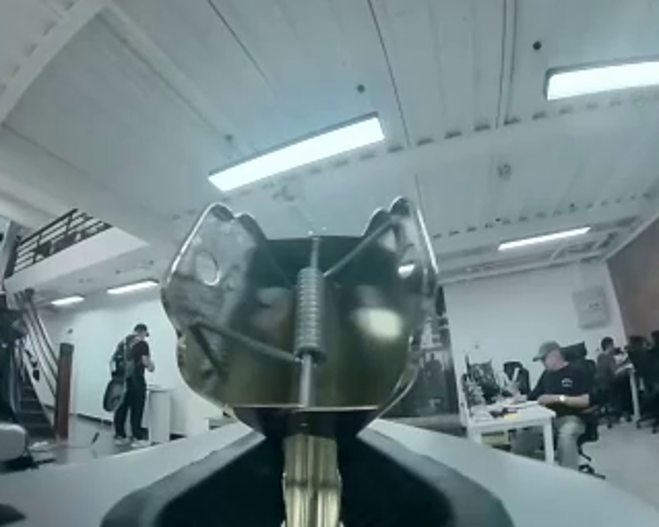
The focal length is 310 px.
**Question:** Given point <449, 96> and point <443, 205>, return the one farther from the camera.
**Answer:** point <443, 205>

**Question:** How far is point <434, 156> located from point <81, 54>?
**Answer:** 2.61 m

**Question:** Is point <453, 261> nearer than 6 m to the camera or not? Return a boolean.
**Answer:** true

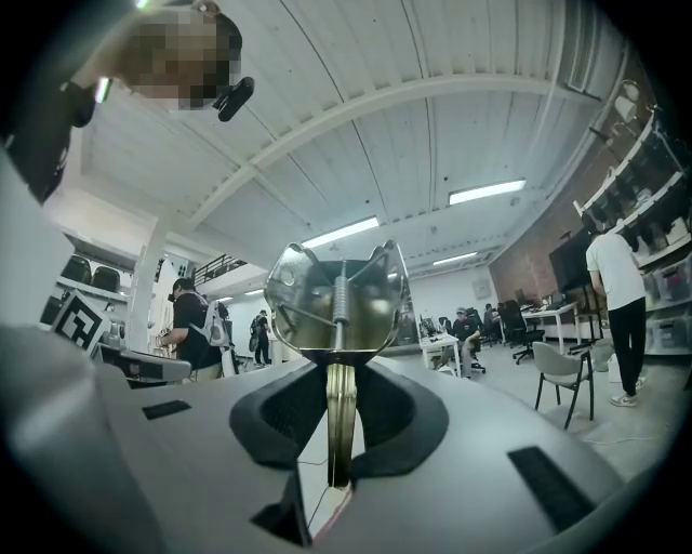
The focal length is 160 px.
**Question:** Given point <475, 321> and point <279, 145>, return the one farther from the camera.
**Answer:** point <475, 321>

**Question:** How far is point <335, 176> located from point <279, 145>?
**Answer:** 0.79 m

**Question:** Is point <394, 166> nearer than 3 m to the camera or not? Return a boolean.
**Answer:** true

